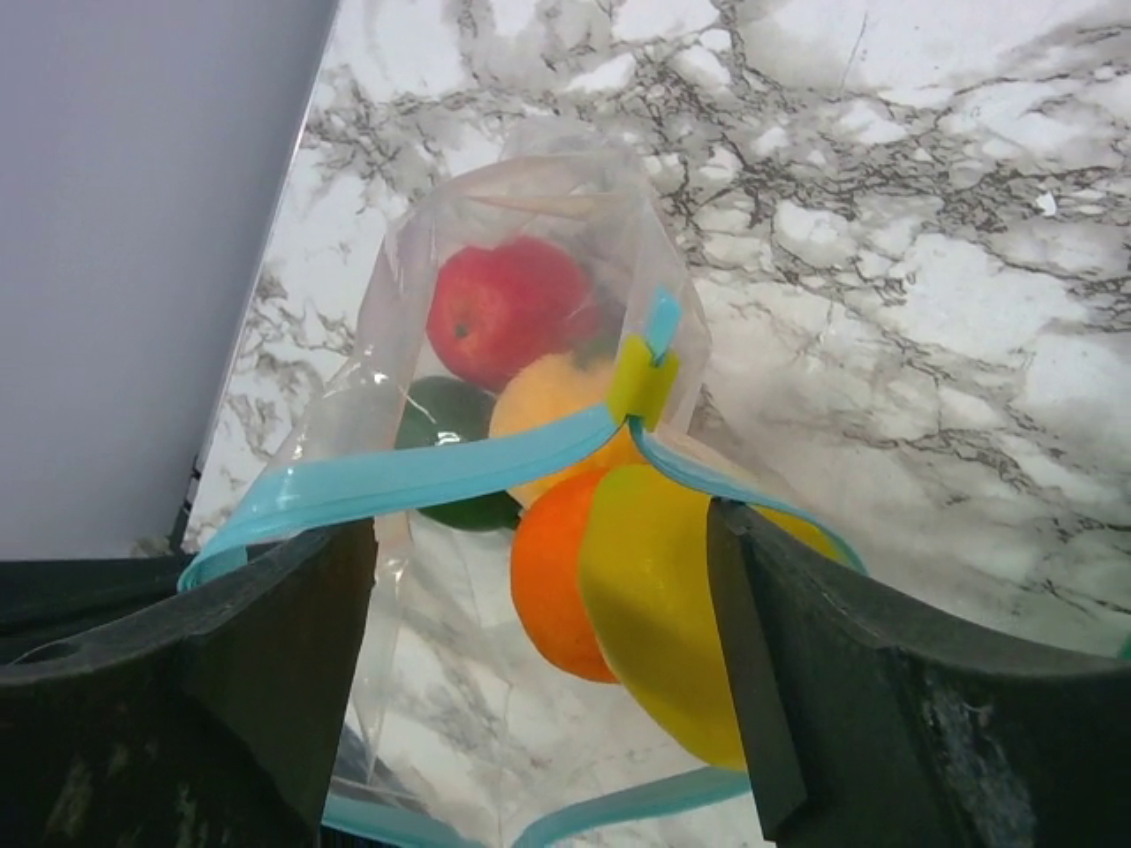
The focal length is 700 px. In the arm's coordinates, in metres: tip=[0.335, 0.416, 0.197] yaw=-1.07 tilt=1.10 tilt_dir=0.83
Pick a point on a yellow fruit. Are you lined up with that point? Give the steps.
Yellow fruit: at (663, 619)
Spot straight below the gripper: (611, 519)
Gap right in the image ≈ 0.014 m
Gap up in the image ≈ -0.024 m
Image right, in the arm's axes = (cos(yaw), sin(yaw)) = (cos(-1.07), sin(-1.07)) = (0.480, -0.877)
Image up, in the arm's axes = (-sin(yaw), cos(yaw)) = (0.877, 0.480)
Move = gap right × image right + gap up × image up = 0.014 × (0.480, -0.877) + (-0.024) × (0.877, 0.480) = (-0.014, -0.024) m
Goal = tip + move = (0.335, 0.416) + (-0.014, -0.024) = (0.321, 0.392) m
Length of the move = √((-0.014)² + (-0.024)²) = 0.028 m
Lined up (within 0.02 m)? 0.028 ≥ 0.02, so no
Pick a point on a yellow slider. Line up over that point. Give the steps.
Yellow slider: at (640, 380)
Spot straight below the gripper: (611, 519)
Gap right in the image ≈ 0.026 m
Gap up in the image ≈ 0.027 m
Image right, in the arm's axes = (cos(yaw), sin(yaw)) = (cos(-1.07), sin(-1.07)) = (0.480, -0.877)
Image up, in the arm's axes = (-sin(yaw), cos(yaw)) = (0.877, 0.480)
Move = gap right × image right + gap up × image up = 0.026 × (0.480, -0.877) + 0.027 × (0.877, 0.480) = (0.036, -0.010) m
Goal = tip + move = (0.335, 0.416) + (0.036, -0.010) = (0.371, 0.406) m
Length of the move = √(0.036² + (-0.010)²) = 0.037 m
Lined up before the move (within 0.02 m)? 0.037 ≥ 0.02, so no
